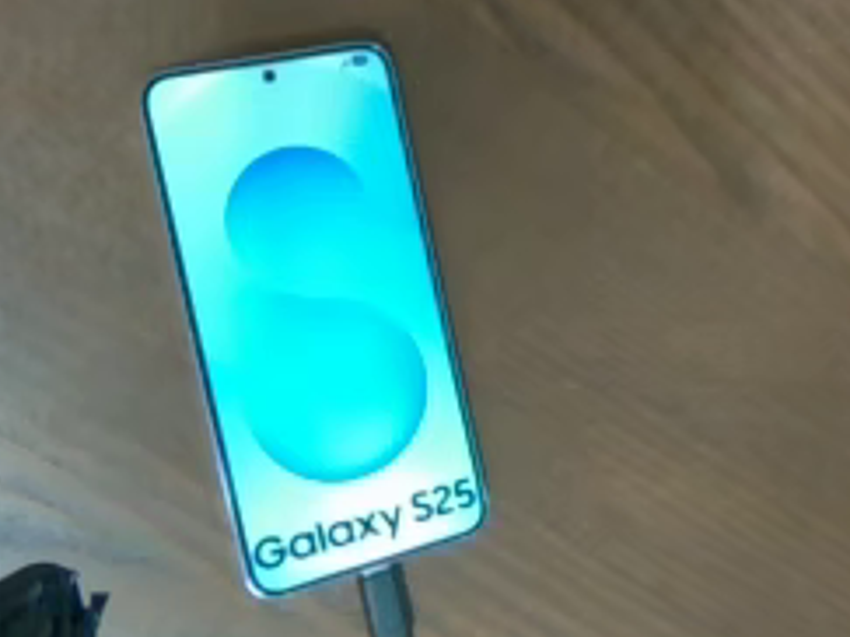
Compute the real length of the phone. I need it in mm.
144

